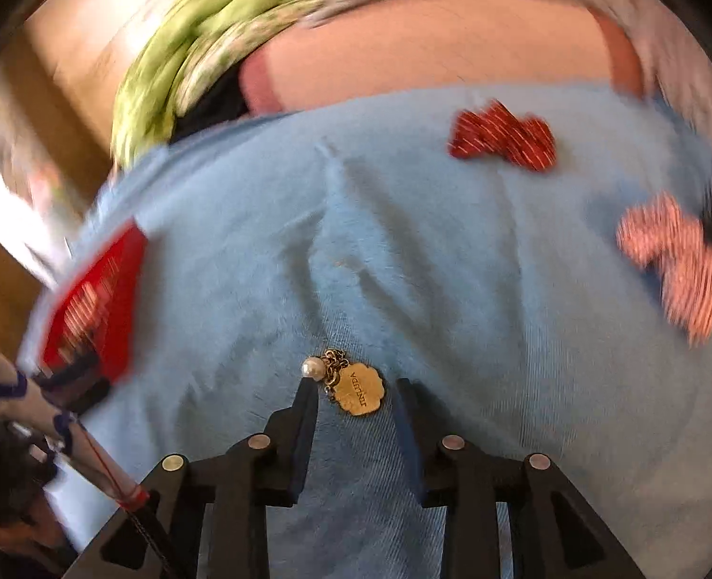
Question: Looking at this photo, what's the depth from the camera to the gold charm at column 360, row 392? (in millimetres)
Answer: 128 millimetres

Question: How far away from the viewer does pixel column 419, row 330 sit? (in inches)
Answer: 5 inches

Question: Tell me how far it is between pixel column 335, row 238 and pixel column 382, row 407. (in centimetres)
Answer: 12 centimetres

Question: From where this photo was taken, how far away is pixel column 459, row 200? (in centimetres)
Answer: 19 centimetres

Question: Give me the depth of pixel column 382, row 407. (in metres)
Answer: 0.12 metres

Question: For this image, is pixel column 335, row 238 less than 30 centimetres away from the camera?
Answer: yes

